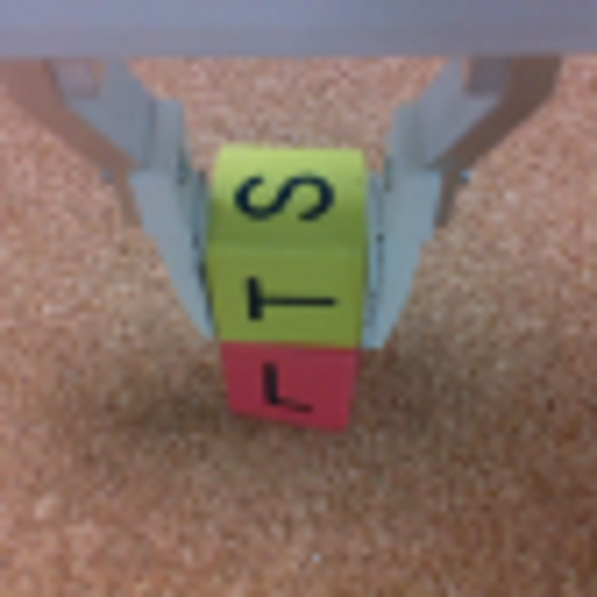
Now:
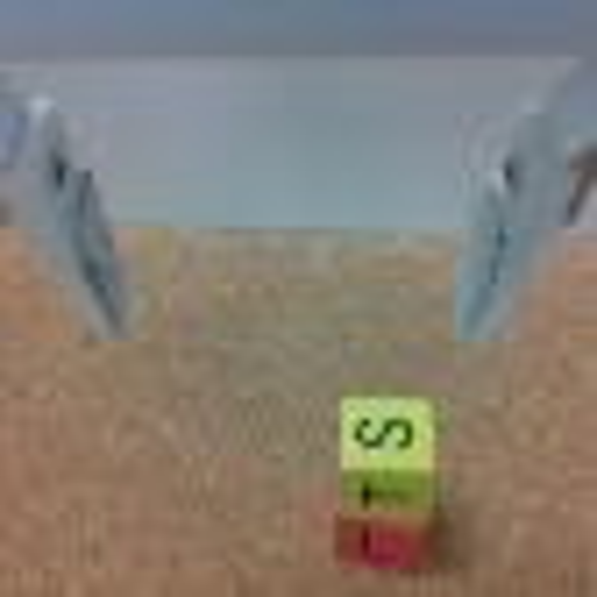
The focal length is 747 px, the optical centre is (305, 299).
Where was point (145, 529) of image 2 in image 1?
out of view
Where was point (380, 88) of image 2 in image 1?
out of view
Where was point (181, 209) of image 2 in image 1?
out of view
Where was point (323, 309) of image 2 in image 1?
[232, 92]
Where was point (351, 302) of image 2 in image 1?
[272, 83]
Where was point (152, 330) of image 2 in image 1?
out of view
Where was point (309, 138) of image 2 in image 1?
out of view
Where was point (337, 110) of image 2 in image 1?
out of view
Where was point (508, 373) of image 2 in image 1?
[488, 161]
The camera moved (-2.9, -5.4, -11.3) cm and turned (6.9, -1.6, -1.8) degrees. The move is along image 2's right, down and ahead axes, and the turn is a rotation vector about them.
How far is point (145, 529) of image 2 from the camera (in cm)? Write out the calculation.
Same point in image 1: out of view, so can't triangulate
Estimated depth ≈ 33.1 cm
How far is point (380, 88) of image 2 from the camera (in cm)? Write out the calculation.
Same point in image 1: out of view, so can't triangulate
Estimated depth ≈ 55.9 cm
